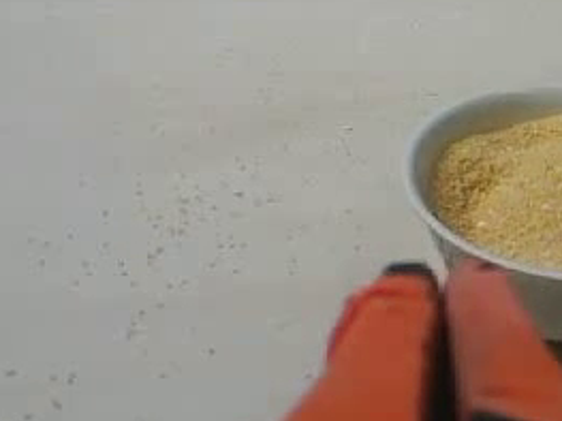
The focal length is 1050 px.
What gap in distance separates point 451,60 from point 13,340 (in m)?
0.272

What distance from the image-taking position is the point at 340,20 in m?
0.614

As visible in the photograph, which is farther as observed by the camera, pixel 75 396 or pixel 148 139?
pixel 148 139

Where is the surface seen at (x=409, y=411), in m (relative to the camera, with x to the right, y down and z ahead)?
(0.010, 0.016, 0.087)

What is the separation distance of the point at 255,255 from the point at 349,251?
0.038m

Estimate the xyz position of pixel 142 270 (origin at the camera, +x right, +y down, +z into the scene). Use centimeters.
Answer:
(-5.4, 2.3, 44.1)

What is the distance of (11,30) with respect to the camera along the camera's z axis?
62.5 cm

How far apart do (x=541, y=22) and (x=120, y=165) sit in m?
0.259

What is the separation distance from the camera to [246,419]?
373 millimetres

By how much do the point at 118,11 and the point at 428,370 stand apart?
57.0 centimetres

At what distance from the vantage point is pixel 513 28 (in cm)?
59.2

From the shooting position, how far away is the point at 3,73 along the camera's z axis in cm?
58.5

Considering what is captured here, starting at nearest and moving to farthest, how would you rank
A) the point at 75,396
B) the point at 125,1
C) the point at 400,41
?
the point at 75,396 < the point at 400,41 < the point at 125,1

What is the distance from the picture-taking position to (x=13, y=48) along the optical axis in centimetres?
60.7

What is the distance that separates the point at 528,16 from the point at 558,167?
9.19 inches

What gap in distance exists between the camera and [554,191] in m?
0.388

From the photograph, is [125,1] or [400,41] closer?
[400,41]

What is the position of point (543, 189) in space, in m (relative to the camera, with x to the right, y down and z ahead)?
(0.099, -0.007, 0.392)

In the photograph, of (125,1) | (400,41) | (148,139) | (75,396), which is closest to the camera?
(75,396)

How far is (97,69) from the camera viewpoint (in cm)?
58.3

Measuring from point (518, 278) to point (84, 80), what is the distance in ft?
1.007

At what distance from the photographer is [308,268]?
43.4 centimetres

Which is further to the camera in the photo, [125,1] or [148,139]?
[125,1]
